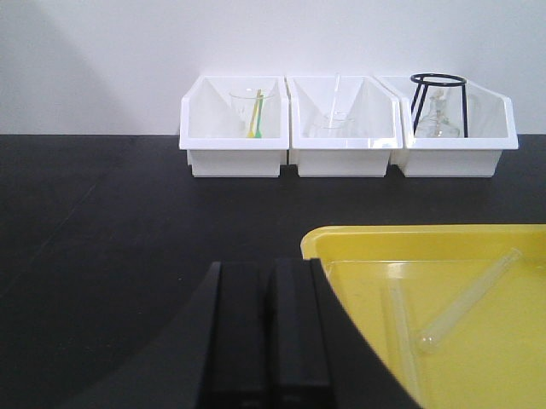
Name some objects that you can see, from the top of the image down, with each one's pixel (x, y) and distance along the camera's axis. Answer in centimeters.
- white plastic bin: [491, 126], 61.9 cm
- white plastic bin: [212, 136], 72.0 cm
- white plastic bin: [364, 149], 57.7 cm
- yellow tray: [393, 282], 39.7 cm
- clear plastic tube: [428, 339], 33.3 cm
- clear plastic tube: [409, 370], 30.6 cm

